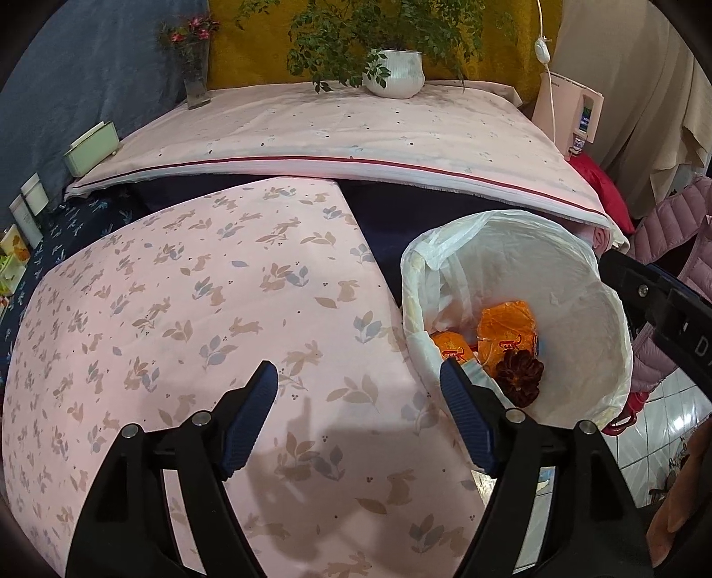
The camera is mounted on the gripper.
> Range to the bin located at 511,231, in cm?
I'd estimate 27.8 cm.
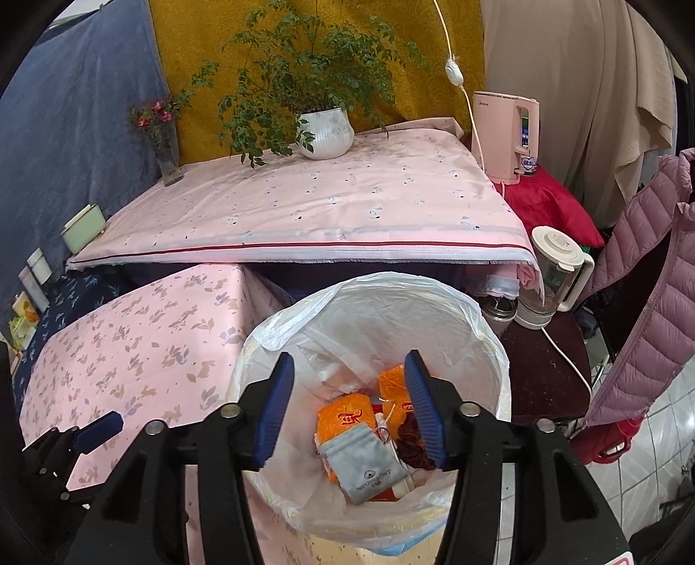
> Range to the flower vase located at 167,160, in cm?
I'd estimate 85.6 cm.
